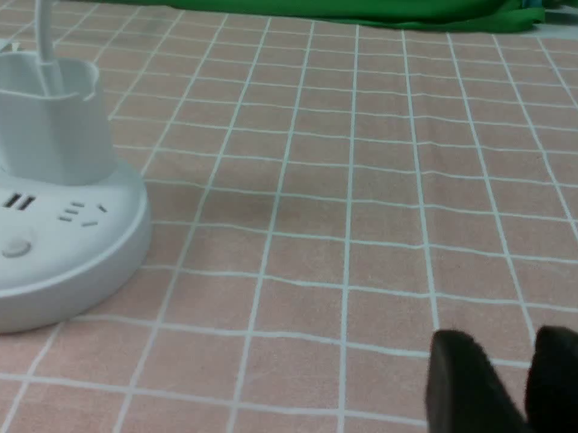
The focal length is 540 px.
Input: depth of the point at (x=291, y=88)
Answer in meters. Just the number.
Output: 0.488
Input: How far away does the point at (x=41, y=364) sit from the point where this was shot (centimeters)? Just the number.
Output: 26.4
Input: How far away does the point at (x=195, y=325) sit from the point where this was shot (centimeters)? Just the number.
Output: 28.6
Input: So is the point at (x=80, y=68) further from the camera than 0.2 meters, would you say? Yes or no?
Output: Yes
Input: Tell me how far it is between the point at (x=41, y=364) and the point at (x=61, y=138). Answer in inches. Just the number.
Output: 4.7
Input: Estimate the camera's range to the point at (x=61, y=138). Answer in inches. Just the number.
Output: 11.8
